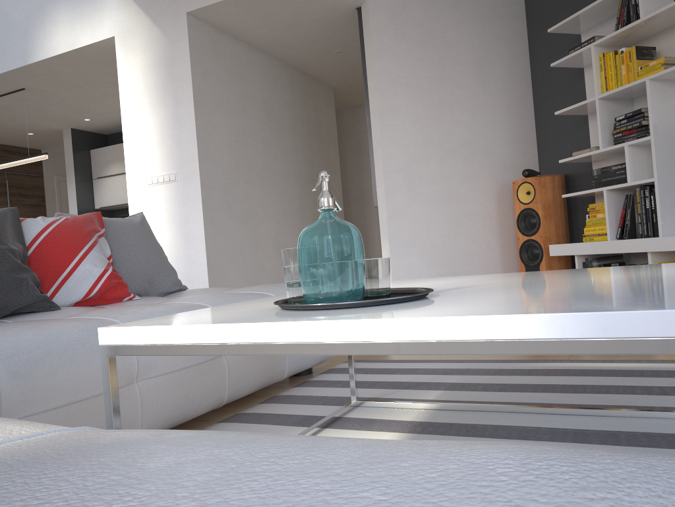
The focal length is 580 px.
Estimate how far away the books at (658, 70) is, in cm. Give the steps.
Edges: (638, 77), (674, 64)
True size ~ 23.7 cm
Size in pixels = sqrt((674 - 638)**2 + (77 - 64)**2) = 38 px
Depth = focal length * true size / size in pixels = 580 * 23.7 / 38 = 361.7 cm
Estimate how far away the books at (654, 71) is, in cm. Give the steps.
Edges: (637, 77), (672, 64)
True size ~ 23.1 cm
Size in pixels = sqrt((672 - 637)**2 + (77 - 64)**2) = 37 px
Depth = focal length * true size / size in pixels = 580 * 23.1 / 37 = 362.1 cm
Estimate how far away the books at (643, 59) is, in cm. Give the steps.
Edges: (635, 46), (635, 80)
True size ~ 21.3 cm
Size in pixels = 80 - 46 = 34 px
Depth = focal length * true size / size in pixels = 580 * 21.3 / 34 = 363.4 cm
